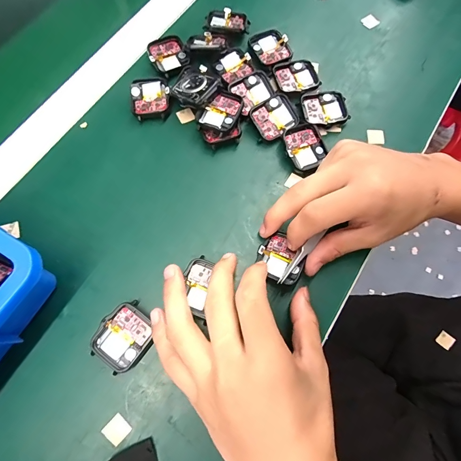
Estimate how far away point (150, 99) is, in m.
0.29
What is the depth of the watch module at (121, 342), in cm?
23.4
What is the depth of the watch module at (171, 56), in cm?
31.3
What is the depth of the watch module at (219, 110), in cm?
28.6
